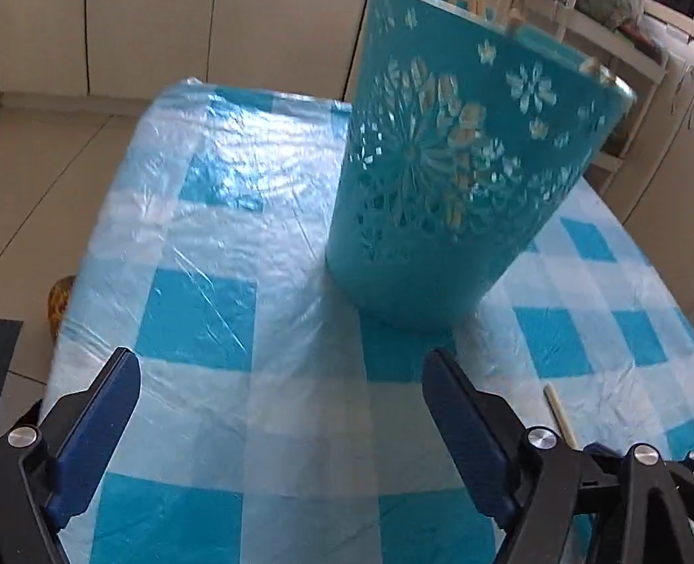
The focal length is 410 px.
Input: Where along the depth axis is the spot at column 616, row 273, counting from the camera?
a. 324mm
b. 495mm
Output: a.
Input: Please tell me the depth of the spot at column 61, row 440 as seen from the camera.
a. 19mm
b. 11mm
c. 66mm
d. 36mm
Output: c.
Input: How far do you reckon the spot at column 482, row 447 is from the spot at column 213, row 118?
a. 317mm
b. 608mm
c. 1168mm
d. 2242mm
Output: a.
Input: Can you tell me which is farther away, the spot at column 11, row 104 or the spot at column 482, row 447?
a. the spot at column 11, row 104
b. the spot at column 482, row 447
Output: a.
Input: What is the depth value of the spot at column 213, row 118?
a. 187mm
b. 310mm
Output: b.
Input: Taking depth into account, what's the distance between the spot at column 11, row 104 and the spot at column 490, row 389?
a. 1478mm
b. 5594mm
c. 2303mm
d. 3589mm
Output: a.
Input: quick check: the spot at column 490, row 389 or the spot at column 168, row 534 closer to cam?
a. the spot at column 490, row 389
b. the spot at column 168, row 534
Output: b.
